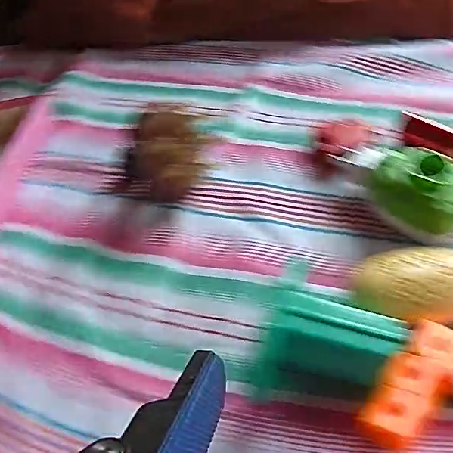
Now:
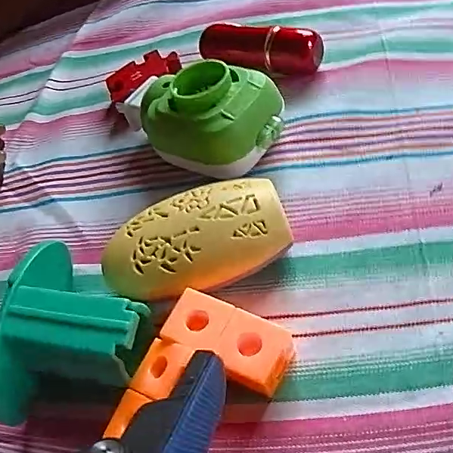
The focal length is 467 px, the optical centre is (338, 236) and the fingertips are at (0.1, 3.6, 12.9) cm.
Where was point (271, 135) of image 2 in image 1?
out of view
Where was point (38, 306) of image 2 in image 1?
[317, 311]
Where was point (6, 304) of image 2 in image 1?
[279, 303]
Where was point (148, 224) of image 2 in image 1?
[396, 268]
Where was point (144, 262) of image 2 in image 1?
[396, 295]
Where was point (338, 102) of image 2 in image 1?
out of view
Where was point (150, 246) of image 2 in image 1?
[402, 284]
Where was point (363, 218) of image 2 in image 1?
out of view
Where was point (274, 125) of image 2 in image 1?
out of view
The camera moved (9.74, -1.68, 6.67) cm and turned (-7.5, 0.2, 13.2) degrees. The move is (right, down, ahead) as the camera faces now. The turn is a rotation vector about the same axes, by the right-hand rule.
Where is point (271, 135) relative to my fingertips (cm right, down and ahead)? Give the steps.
Match in image 1: out of view, so can't triangulate
Depth ≈ 19.6 cm
Right of the camera = (x - centre x) · depth / focal length = (271 - 338) · 19.6 / 467 = -2.8 cm
Down from the camera = (y - centre y) · depth / focal length = (135 - 236) · 19.6 / 467 = -4.2 cm
Offset = (right, down, depth) - fingertips = (-2.8, -4.2, 19.6) - (0.1, 3.6, 12.9) = (-2.9, -7.8, 6.7) cm
Between the fingers? no
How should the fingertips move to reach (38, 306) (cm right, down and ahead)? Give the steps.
Match in image 1: (317, 311)
Lens distortion: too large to triangulate
Depth ≈ 13.6 cm
Right of the camera ≈ -10.4 cm
Down from the camera ≈ 2.4 cm
Offset = (right, down, depth) - fingertips = (-10.4, 2.4, 13.6) - (0.1, 3.6, 12.9) = (-10.5, -1.2, 0.7) cm
Between the fingers? no
